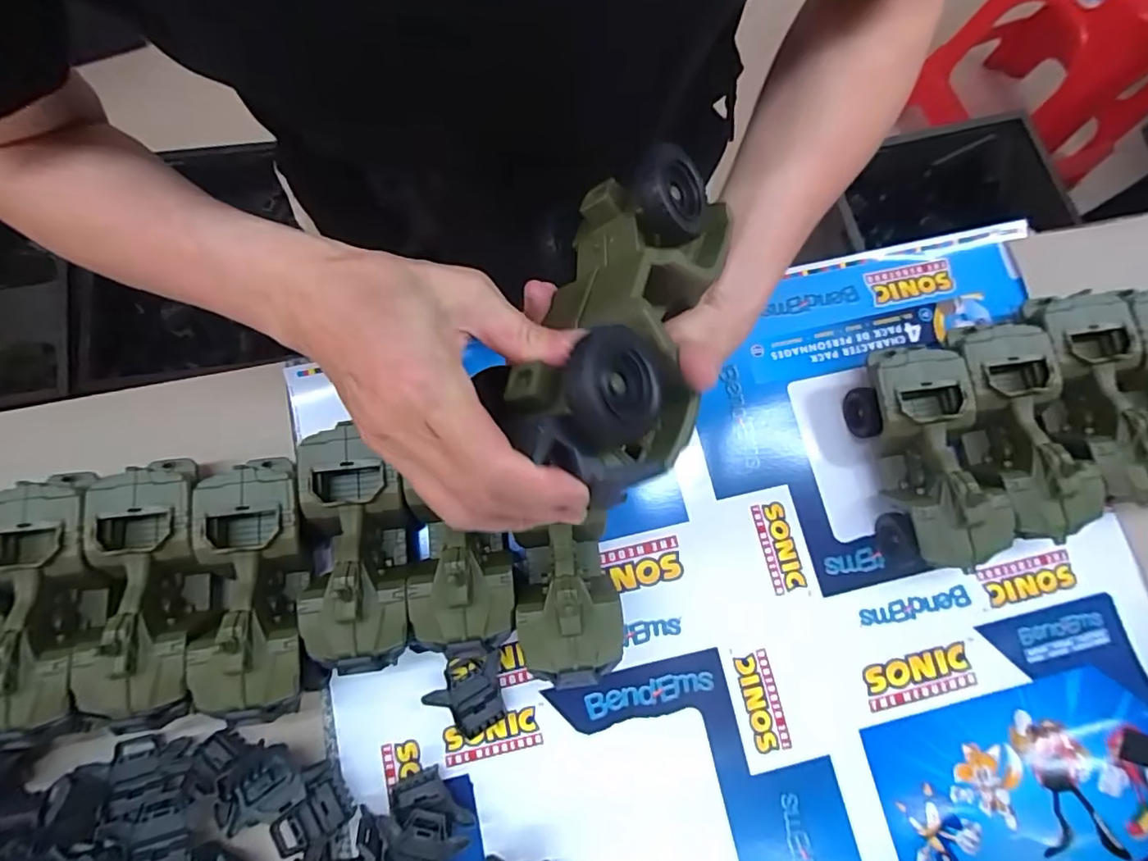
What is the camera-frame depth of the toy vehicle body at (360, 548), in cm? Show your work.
Opposite edges: (350, 421), (350, 673)
Real size across the line of sight ≈ 20.1 cm
Apparent size = 673 - 421 = 252 px
Focal length ≈ 560 px
Distance = focal length · real size / apparent size = 560 · 20.1 / 252 = 44.7 cm
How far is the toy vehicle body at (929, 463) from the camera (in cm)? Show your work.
Opposite edges: (892, 349), (963, 568)
Real size across the line of sight ≈ 19.7 cm
Apparent size = √((963 - 892)² + (568 - 349)²) = 230 px
Distance = focal length · real size / apparent size = 560 · 19.7 / 230 = 48.0 cm
